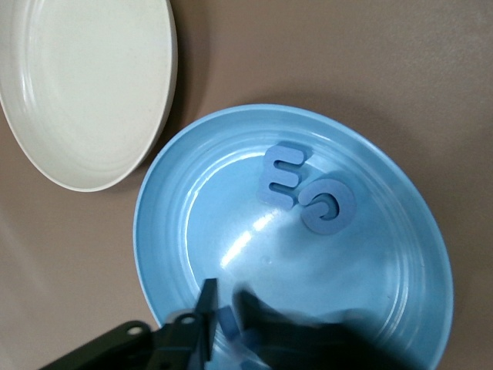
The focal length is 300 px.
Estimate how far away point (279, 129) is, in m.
0.166
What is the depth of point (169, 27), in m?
0.175
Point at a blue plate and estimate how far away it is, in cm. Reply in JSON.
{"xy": [204, 225], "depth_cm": 21.1}
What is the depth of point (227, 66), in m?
0.189
